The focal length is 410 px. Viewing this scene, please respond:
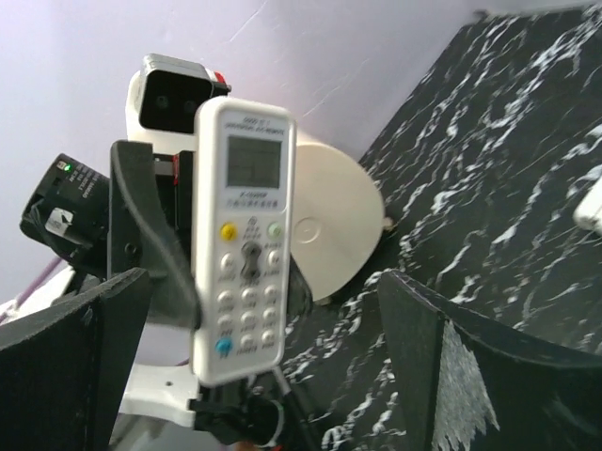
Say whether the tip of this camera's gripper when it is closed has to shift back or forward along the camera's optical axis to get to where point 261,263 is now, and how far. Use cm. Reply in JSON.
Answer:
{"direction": "forward", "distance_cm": 4.3}

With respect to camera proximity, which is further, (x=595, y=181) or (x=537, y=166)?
(x=537, y=166)

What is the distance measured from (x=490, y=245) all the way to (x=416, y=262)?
0.104 meters

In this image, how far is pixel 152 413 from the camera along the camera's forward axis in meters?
0.496

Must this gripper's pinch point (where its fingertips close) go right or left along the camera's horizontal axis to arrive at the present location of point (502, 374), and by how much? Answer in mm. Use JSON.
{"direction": "right", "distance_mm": 47}

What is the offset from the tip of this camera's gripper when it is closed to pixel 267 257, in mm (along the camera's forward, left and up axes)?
(45, 2, 4)

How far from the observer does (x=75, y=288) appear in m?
0.360

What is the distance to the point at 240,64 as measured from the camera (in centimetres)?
70.1

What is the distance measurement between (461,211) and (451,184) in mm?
58

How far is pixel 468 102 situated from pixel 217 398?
0.586 m

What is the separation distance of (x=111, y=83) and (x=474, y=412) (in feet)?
2.321

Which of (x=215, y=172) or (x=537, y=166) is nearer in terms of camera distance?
(x=215, y=172)

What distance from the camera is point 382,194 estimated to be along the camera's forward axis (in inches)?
27.87

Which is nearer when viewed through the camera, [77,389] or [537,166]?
[77,389]

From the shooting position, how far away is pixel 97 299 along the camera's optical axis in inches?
4.18

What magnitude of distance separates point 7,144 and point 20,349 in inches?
27.44

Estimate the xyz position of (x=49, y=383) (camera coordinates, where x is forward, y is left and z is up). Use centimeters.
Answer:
(8.2, 5.2, -3.3)

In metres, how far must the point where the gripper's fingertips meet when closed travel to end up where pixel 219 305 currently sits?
0.042

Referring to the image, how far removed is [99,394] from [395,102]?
2.670 feet

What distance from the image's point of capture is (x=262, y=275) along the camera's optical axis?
19.3cm

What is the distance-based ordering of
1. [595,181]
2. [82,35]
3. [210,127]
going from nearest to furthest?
[210,127], [595,181], [82,35]

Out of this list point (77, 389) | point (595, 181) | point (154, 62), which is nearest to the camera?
point (77, 389)

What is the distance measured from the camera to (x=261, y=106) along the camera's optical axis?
18.5 centimetres

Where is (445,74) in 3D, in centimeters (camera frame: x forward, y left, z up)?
(76.8, -26.7, 28.0)

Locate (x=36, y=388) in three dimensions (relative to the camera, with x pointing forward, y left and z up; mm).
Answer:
(77, 52, -32)

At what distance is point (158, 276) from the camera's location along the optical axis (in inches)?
7.77

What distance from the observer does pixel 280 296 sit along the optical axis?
0.201 meters
